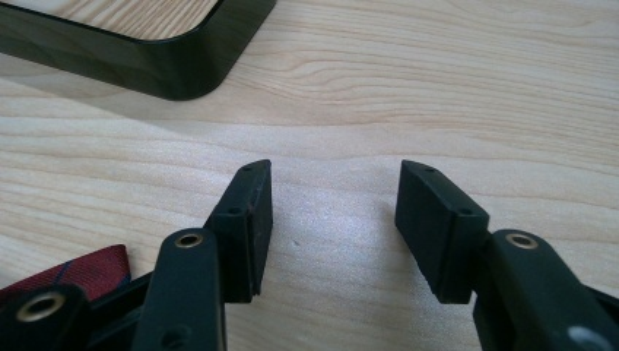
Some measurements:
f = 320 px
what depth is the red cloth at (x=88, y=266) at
8.9 cm.
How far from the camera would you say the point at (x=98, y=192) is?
11.4 cm.
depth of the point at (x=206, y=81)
13.1 cm.
